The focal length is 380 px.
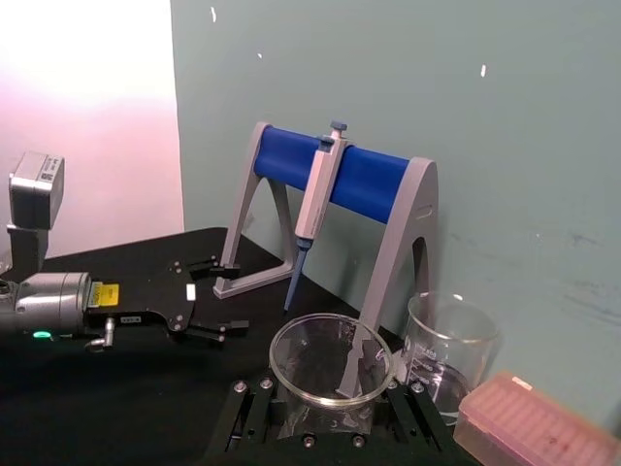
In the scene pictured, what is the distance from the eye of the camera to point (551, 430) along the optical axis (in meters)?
0.353

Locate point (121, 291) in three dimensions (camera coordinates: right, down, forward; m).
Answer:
(-0.180, 0.057, 0.367)

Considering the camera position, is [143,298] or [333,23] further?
[333,23]

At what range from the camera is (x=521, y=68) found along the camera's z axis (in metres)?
0.367

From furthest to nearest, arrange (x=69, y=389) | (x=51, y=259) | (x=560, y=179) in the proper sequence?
(x=51, y=259)
(x=69, y=389)
(x=560, y=179)

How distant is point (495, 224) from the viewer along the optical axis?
41.7 centimetres

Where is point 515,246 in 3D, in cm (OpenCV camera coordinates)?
(22.1, 1.4, 40.5)

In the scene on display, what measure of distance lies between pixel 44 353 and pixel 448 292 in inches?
20.05

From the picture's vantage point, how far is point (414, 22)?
0.445 meters

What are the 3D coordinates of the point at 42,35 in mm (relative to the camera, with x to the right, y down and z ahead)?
(-561, -418, 800)

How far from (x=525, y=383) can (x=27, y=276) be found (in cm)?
48.6

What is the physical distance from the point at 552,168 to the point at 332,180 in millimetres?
220

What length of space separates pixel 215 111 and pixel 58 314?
0.640 meters

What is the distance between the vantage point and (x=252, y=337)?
1.739 ft

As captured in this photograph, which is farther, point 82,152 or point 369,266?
point 82,152

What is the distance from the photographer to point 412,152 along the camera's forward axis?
1.581 feet

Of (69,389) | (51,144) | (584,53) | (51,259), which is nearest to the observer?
(584,53)

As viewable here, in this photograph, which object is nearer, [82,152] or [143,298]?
[143,298]

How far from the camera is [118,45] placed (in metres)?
0.893

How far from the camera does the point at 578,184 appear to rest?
34.9cm

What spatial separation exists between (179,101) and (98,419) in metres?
0.834

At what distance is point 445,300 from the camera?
44.7 centimetres

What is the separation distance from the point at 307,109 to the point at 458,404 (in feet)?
1.546
